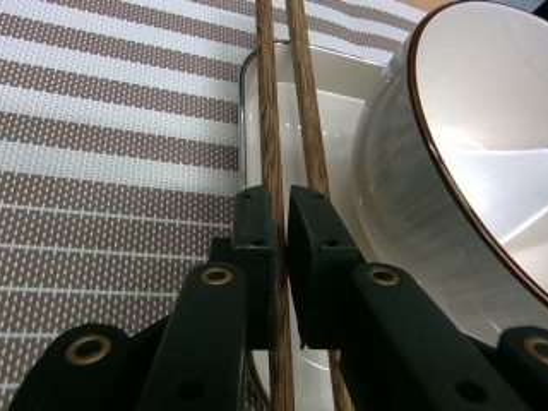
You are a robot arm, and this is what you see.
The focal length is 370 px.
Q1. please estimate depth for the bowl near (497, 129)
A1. Roughly 16 cm.

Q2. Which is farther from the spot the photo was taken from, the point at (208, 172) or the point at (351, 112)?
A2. I think the point at (351, 112).

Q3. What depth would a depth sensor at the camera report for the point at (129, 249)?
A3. 12 cm.

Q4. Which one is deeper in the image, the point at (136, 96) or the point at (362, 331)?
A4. The point at (136, 96) is further.

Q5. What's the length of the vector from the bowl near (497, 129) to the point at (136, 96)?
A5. Straight line: 14 cm.

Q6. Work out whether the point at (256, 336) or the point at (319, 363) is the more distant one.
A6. The point at (319, 363) sits farther back.

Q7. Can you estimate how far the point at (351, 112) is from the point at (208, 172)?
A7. They're about 8 cm apart.

